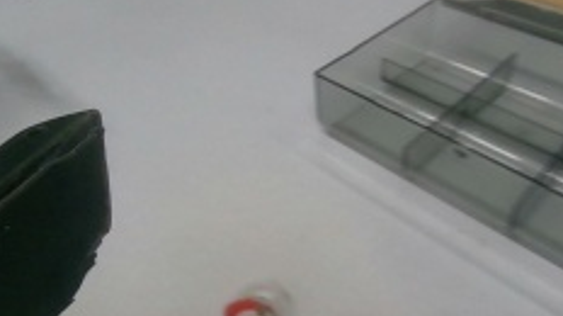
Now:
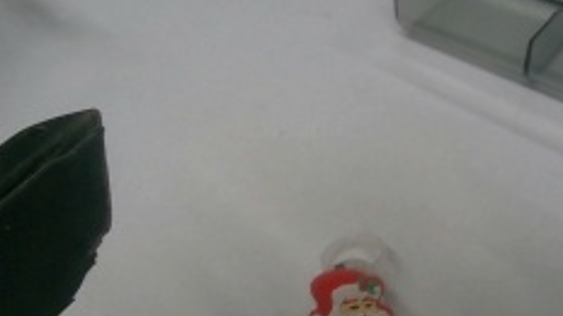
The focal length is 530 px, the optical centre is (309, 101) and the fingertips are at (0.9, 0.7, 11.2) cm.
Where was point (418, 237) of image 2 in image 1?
[310, 285]
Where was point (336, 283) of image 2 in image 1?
[240, 308]
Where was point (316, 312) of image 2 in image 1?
out of view
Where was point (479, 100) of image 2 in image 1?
[372, 188]
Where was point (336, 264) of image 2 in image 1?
[244, 297]
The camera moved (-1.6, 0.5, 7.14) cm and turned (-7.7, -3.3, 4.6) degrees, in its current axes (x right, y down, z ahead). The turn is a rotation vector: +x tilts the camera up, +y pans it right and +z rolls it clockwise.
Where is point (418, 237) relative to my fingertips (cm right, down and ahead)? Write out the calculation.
Same point in image 1: (310, 285)
Lens distortion: small
Without the rotation = (310, 285) rotated by (7.7, 3.3, -4.6) degrees = (351, 207)
Disparity in x = 351 - 418 = -67 px
Pixels from centre = 351 - 309 = 42 px
Depth = (focal length * move right - pixels from centre * move ahead) / disparity = (530 * (-1.6) - 42 * 7.14) / (-67) = (-848 - 299.88) / (-67) = -1147.88 / (-67) = 17.1 cm
Right of the camera = (x - centre x) * depth / focal length = (418 - 309) * 17.1 / 530 = 3.5 cm
Down from the camera = (y - centre y) * depth / focal length = (237 - 101) * 17.1 / 530 = 4.4 cm
From the fingertips = (right, down, depth) - fingertips = (3.5, 4.4, 17.1) - (0.9, 0.7, 11.2) = (2.6, 3.7, 5.9) cm
Between the fingers? no
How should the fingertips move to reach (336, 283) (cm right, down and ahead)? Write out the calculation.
Same point in image 1: (240, 308)
Lens distortion: small
Without the rotation = (240, 308) rotated by (7.7, 3.3, -4.6) degrees = (286, 232)
Disparity in y = 232 - 283 = -51 px
Pixels from centre = 232 - 101 = 131 px
Depth = (focal length * move down - pixels from centre * move ahead) / disparity = (530 * 0.5 - 131 * 7.14) / (-51) = (265 - 935.34) / (-51) = -670.34 / (-51) = 13.1 cm
Right of the camera = (x - centre x) * depth / focal length = (336 - 309) * 13.1 / 530 = 0.7 cm
Down from the camera = (y - centre y) * depth / focal length = (283 - 101) * 13.1 / 530 = 4.5 cm
From the fingertips = (right, down, depth) - fingertips = (0.7, 4.5, 13.1) - (0.9, 0.7, 11.2) = (-0.2, 3.8, 1.9) cm
Between the fingers? no
